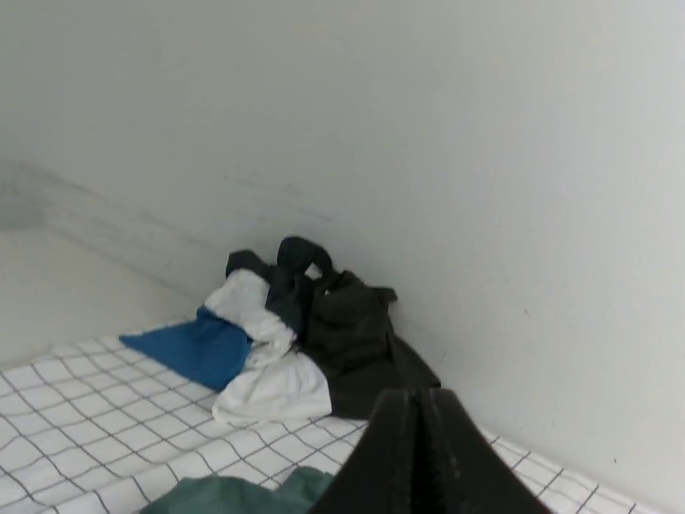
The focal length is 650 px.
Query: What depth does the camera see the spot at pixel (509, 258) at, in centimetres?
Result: 83.4 cm.
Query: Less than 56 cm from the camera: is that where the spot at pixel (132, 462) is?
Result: No.
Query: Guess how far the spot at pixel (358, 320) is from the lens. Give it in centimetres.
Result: Looks like 92.4 cm.
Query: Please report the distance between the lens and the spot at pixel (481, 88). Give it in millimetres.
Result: 818 mm.
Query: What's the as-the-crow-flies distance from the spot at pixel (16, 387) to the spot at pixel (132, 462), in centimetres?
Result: I get 24.4 cm.
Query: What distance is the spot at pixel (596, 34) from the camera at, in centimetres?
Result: The camera is 71.7 cm from the spot at pixel (596, 34).
